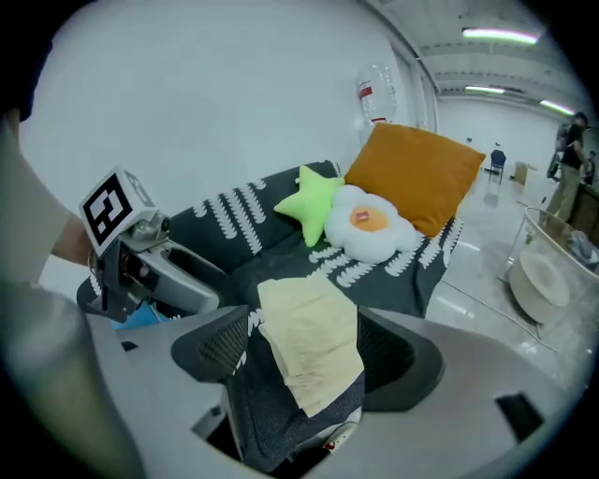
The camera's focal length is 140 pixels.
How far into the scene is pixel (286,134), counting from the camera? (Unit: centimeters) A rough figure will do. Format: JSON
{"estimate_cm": 62}
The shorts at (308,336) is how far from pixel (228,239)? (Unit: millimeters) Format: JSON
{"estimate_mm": 446}
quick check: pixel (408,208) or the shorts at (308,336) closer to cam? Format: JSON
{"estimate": "shorts at (308,336)"}
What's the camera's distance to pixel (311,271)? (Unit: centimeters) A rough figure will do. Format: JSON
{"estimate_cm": 41}
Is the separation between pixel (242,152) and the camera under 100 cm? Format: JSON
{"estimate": true}
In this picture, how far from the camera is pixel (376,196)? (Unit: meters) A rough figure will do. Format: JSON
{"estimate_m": 0.51}
